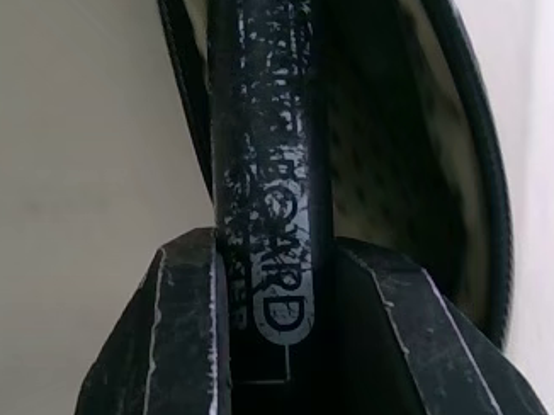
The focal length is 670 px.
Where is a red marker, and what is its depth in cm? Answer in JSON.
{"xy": [260, 164], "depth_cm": 9.4}
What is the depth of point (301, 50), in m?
0.100
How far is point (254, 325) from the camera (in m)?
0.087
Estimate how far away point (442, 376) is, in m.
0.063
